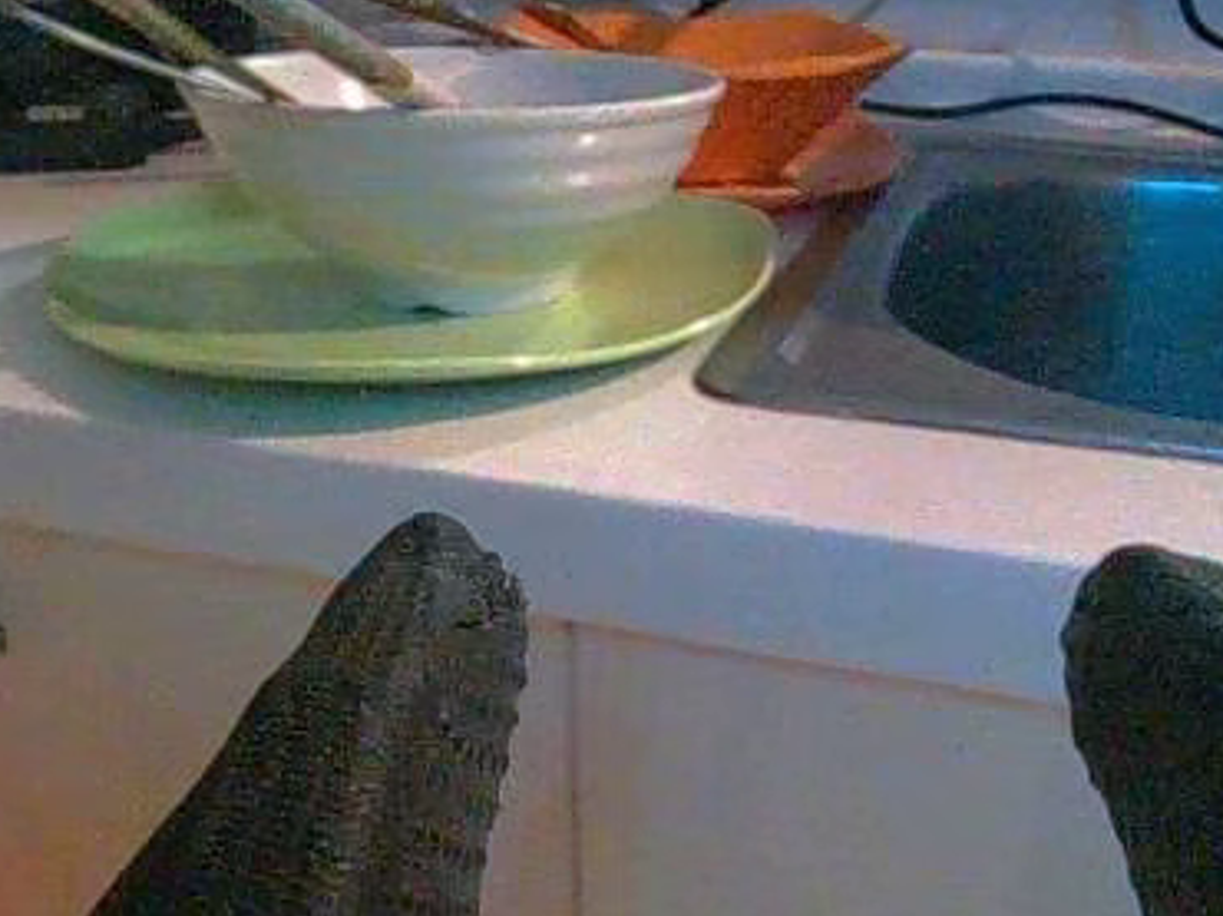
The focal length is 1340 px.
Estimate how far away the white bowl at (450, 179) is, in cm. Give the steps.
Physical span ≈ 12.6 cm
Endpoints: (233, 171), (672, 188)
Span in pixels = √((672 - 233)² + (188 - 171)²) = 439 px
Distance from the camera = focal length · physical span / span in pixels = 1340 · 12.6 / 439 = 38.5 cm
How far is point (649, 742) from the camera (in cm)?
34.5
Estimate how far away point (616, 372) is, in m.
0.382
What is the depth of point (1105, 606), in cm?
9.9
